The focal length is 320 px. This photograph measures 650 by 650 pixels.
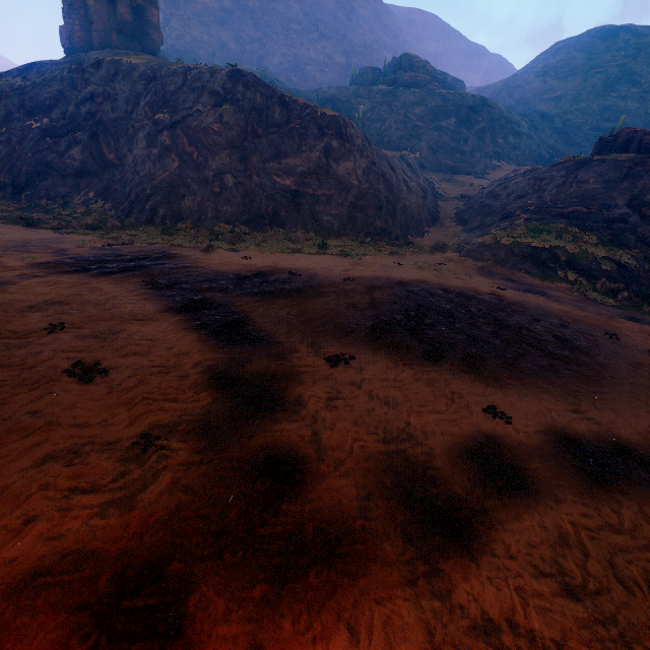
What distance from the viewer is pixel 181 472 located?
15.3 feet

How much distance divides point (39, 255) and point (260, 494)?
16021 millimetres

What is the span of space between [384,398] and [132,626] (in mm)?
4989

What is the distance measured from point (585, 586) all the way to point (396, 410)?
3.39 m

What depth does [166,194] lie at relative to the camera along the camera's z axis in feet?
77.3

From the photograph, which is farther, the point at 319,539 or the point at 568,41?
the point at 568,41

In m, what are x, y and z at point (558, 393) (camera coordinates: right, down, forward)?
(5.45, 1.60, 7.59)

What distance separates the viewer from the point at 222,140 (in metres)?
26.0

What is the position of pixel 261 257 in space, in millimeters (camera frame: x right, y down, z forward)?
(-3442, -3663, 17625)

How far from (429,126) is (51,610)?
6253cm

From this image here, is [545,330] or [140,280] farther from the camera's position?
[140,280]

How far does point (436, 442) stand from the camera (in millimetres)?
5527

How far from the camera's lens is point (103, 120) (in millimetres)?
29609

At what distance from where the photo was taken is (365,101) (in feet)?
181

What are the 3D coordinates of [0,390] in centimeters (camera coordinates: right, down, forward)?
(-592, 120, 593)

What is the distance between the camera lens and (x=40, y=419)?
17.6 feet

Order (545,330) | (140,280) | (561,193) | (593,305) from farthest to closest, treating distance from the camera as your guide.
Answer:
(561,193)
(593,305)
(140,280)
(545,330)

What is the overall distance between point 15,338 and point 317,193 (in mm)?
21750

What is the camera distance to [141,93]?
31.0m

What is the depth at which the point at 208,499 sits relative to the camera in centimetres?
434

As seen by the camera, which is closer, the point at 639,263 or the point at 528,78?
the point at 639,263

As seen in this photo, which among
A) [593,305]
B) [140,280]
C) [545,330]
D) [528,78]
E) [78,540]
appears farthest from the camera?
[528,78]

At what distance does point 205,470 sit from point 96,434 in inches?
78.3
